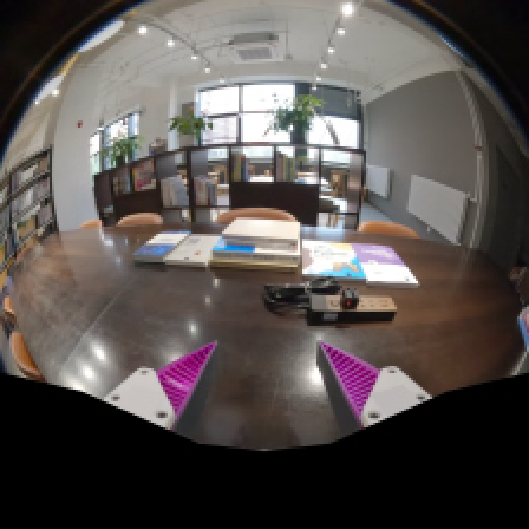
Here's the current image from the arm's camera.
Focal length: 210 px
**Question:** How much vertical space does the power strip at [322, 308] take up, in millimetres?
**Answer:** Its top is 33 millimetres up.

